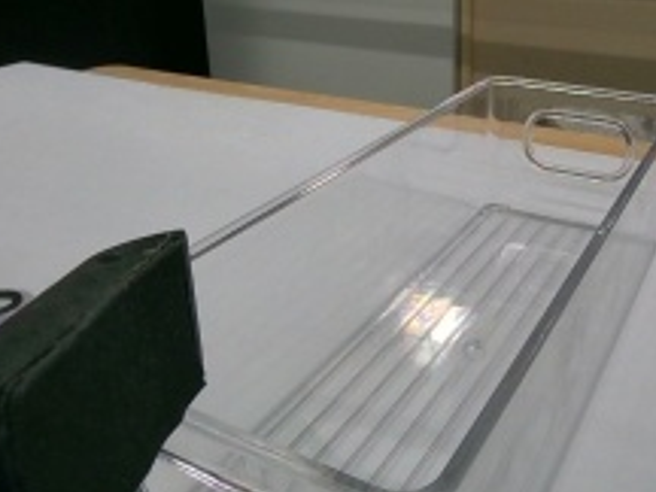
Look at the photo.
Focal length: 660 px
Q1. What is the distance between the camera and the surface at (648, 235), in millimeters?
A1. The camera is 257 mm from the surface at (648, 235).

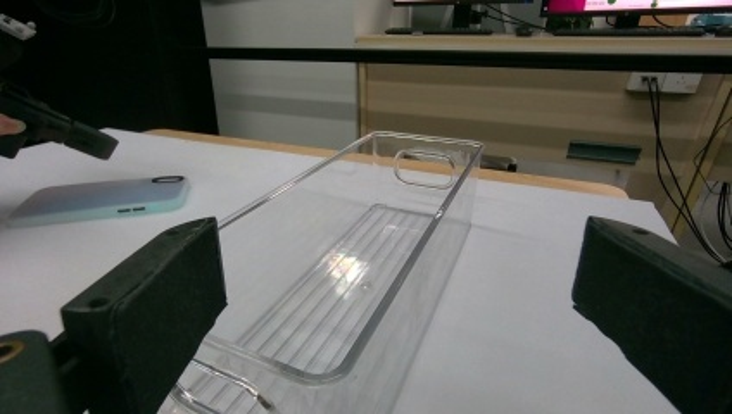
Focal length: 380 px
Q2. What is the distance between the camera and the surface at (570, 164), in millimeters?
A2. The camera is 1325 mm from the surface at (570, 164).

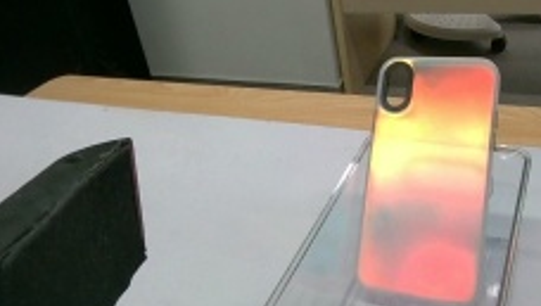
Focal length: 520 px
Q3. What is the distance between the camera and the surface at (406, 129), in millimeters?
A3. The camera is 307 mm from the surface at (406, 129).

